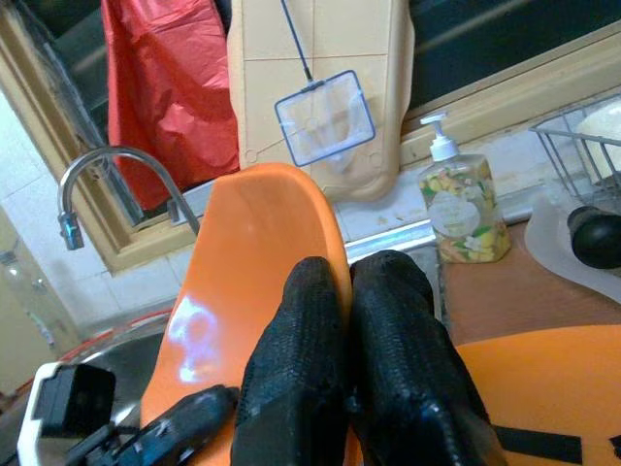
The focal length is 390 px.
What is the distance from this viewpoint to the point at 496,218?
1.498 feet

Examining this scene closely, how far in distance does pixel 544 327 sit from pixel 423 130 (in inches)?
13.74

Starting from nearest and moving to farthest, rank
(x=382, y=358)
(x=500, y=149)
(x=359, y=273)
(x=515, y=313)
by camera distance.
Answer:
(x=382, y=358) → (x=359, y=273) → (x=515, y=313) → (x=500, y=149)

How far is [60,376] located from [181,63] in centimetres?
57.9

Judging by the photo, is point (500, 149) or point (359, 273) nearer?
point (359, 273)

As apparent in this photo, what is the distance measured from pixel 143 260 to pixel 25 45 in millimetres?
485

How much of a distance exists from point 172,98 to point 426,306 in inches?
29.44

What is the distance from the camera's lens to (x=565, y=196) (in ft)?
1.558

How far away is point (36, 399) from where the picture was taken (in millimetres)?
241

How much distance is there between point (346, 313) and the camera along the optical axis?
80 millimetres

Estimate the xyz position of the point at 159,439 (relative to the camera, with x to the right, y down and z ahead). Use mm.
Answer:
(-81, 113, 209)

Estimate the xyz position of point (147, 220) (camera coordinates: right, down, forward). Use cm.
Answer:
(-36.5, -1.9, 87.1)

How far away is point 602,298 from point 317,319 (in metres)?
0.361

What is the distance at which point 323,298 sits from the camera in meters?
0.075

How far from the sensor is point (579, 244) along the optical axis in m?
0.331

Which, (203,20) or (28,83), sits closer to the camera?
(203,20)

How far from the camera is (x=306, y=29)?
1.857 feet

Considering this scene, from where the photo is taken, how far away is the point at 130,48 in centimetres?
70.4

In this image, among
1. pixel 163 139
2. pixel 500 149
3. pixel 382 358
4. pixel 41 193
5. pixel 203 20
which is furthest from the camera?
pixel 41 193

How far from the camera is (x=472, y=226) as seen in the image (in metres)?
0.456

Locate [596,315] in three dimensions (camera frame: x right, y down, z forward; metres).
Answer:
(0.232, 0.069, 0.314)

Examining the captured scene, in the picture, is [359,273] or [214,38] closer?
[359,273]

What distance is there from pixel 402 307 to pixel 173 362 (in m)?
0.222
